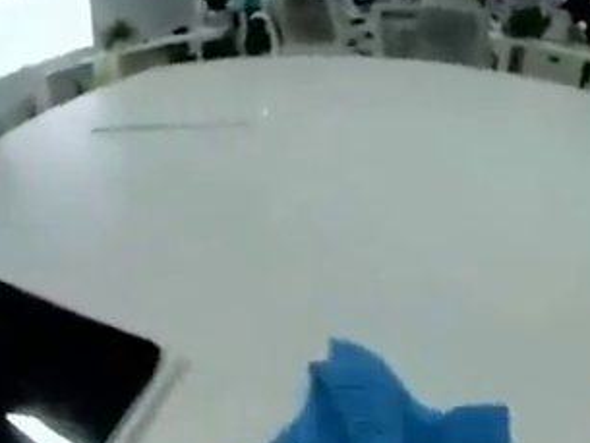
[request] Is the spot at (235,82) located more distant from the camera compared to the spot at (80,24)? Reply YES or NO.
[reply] NO
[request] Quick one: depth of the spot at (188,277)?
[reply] about 22.2 centimetres
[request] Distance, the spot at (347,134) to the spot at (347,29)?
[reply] about 176.4 centimetres
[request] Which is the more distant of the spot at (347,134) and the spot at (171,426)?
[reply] the spot at (347,134)
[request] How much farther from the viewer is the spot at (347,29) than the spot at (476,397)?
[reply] about 178.3 centimetres
